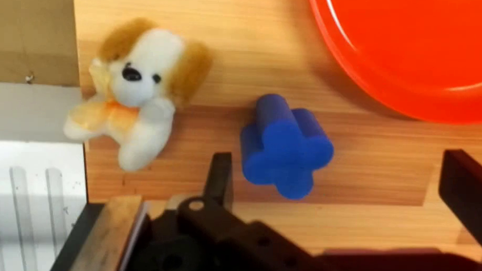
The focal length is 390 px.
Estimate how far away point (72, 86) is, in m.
0.296
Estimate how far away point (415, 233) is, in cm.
25.2
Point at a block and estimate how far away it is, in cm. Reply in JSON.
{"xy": [288, 150], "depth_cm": 17.0}
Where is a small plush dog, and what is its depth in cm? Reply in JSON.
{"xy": [142, 85], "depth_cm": 16.6}
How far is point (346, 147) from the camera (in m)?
0.223
